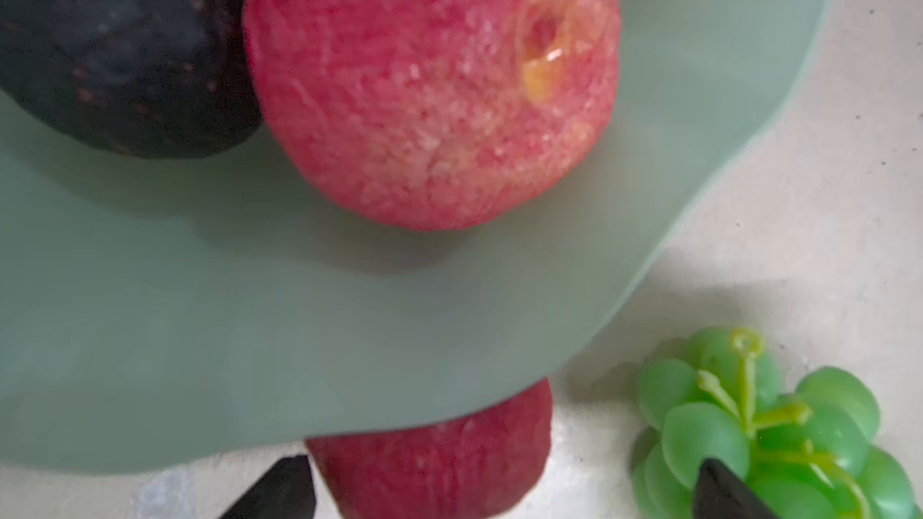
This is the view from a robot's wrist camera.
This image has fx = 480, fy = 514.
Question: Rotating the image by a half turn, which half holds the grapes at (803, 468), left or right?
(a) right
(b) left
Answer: (b)

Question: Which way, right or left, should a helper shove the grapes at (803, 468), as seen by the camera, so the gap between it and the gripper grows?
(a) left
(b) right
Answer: (b)

